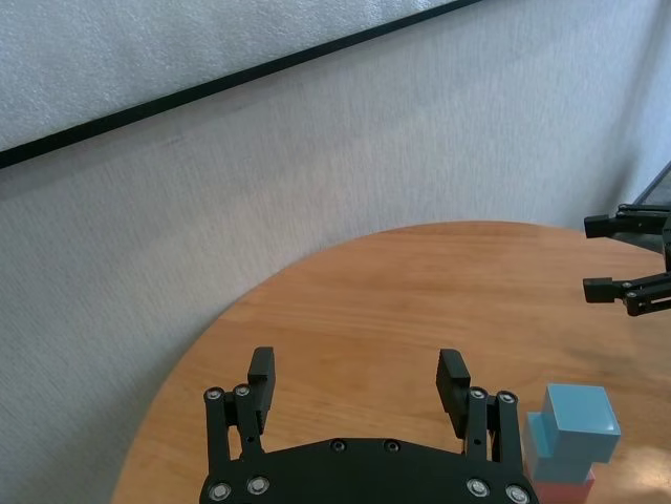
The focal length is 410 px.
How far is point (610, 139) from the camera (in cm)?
124.8
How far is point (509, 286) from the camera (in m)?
0.444
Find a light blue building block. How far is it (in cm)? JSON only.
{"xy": [581, 425], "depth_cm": 22.2}
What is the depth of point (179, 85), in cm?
36.1
